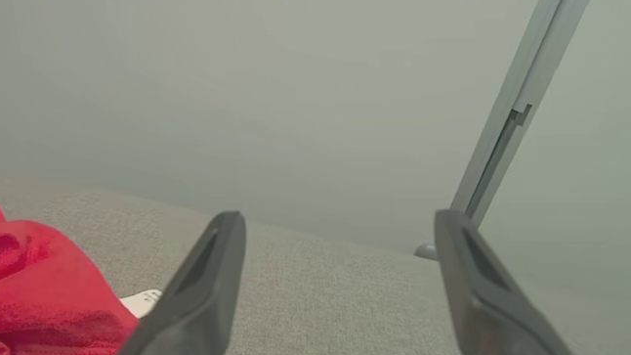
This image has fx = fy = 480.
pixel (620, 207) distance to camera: 0.765 m
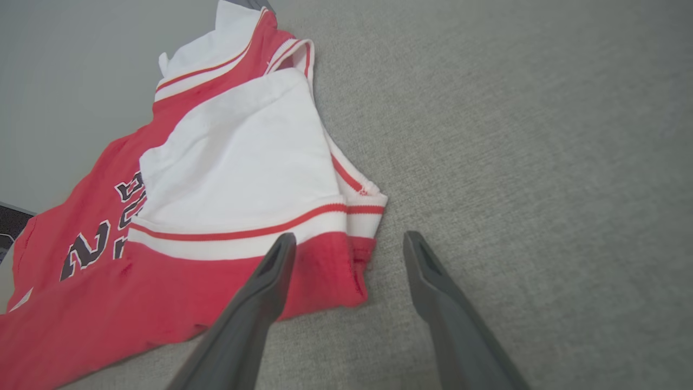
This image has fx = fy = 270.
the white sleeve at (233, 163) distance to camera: 0.158 m
